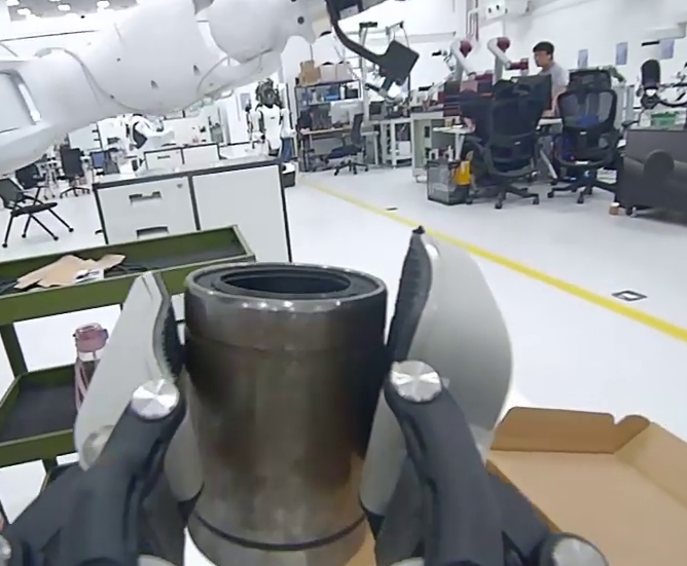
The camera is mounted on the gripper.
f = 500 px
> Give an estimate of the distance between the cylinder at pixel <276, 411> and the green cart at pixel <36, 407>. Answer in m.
1.348 metres
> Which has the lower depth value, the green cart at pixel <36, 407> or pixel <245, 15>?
Pixel <245, 15>
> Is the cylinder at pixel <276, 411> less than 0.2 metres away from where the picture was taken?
Yep
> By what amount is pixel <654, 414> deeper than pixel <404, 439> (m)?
1.474 metres
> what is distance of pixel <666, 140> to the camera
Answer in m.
3.164 metres
